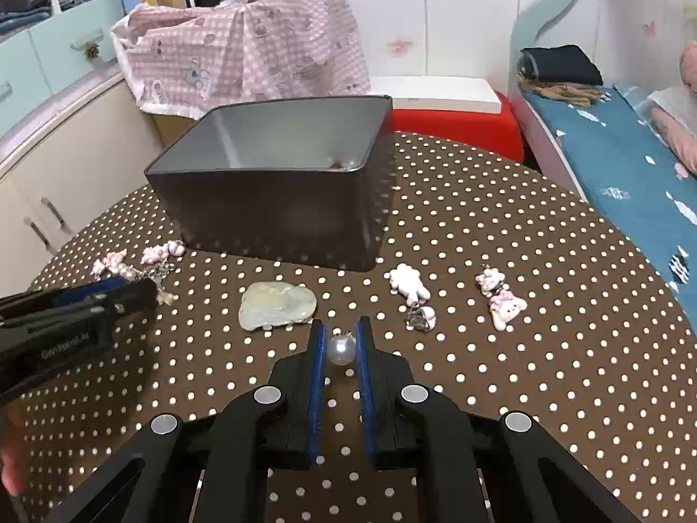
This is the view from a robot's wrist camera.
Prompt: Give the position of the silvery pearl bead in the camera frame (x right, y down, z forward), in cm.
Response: (0.2, 3.7, 12.4)

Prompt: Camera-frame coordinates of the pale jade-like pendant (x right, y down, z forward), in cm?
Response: (-3.2, 2.9, 17.3)

